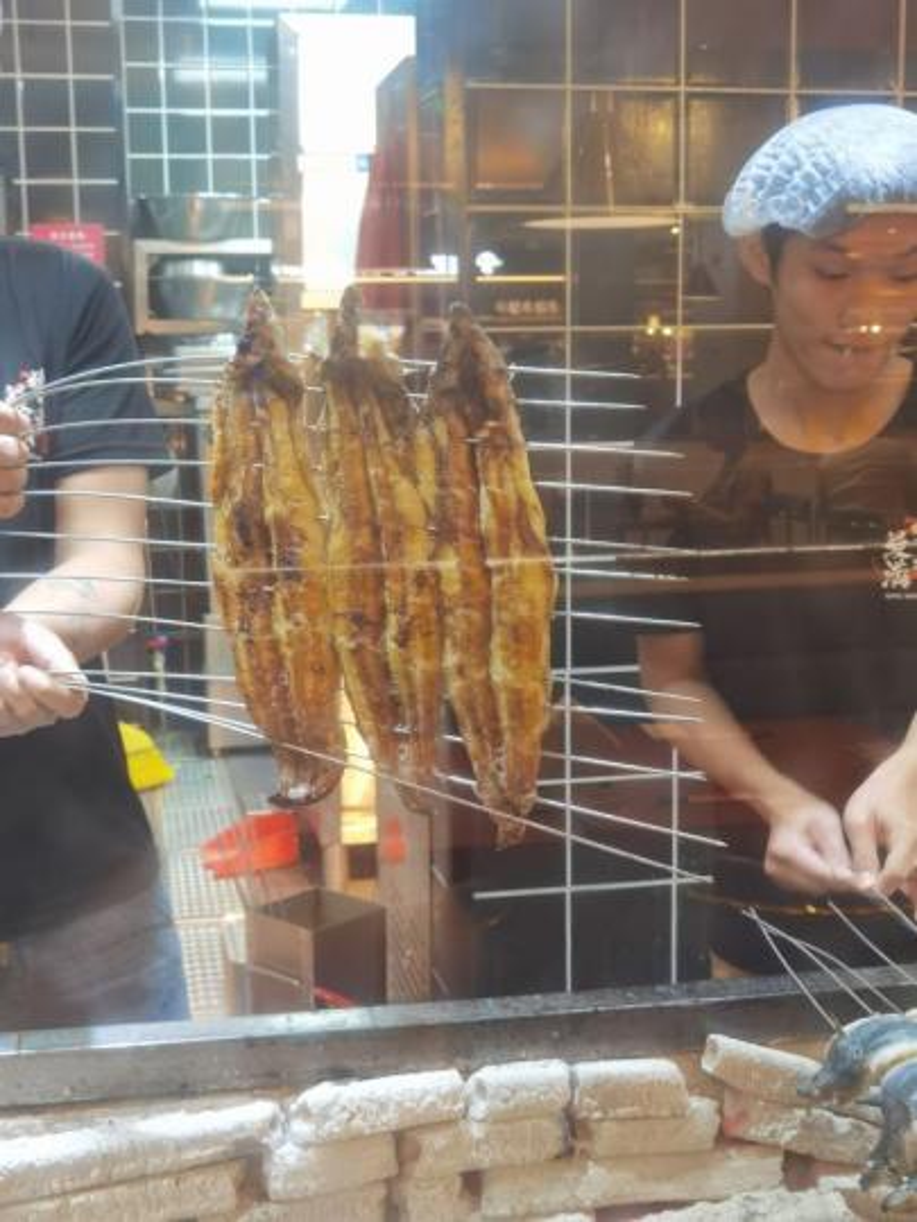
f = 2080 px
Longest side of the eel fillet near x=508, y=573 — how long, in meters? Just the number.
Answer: 0.35
